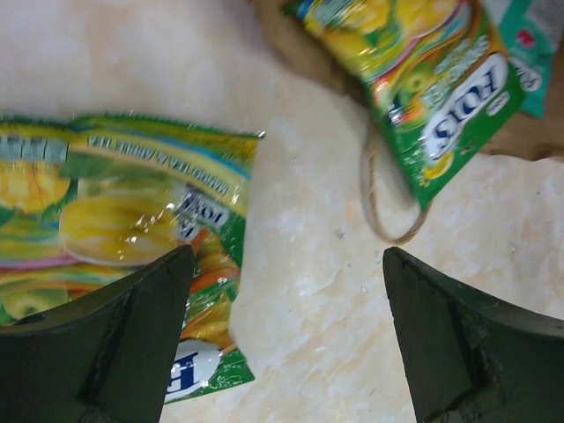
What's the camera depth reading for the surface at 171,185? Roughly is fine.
I'd say 166 mm.
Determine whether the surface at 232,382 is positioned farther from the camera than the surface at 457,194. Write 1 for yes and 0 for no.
0
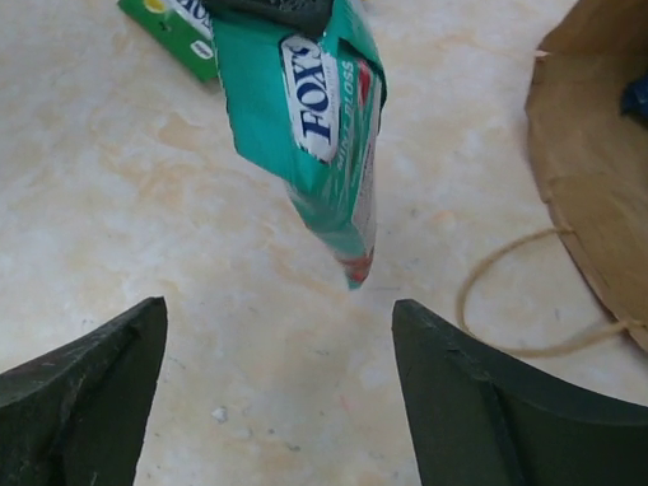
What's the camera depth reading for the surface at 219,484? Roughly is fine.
I'd say 247 mm.
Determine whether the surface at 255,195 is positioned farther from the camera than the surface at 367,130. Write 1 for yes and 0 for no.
1
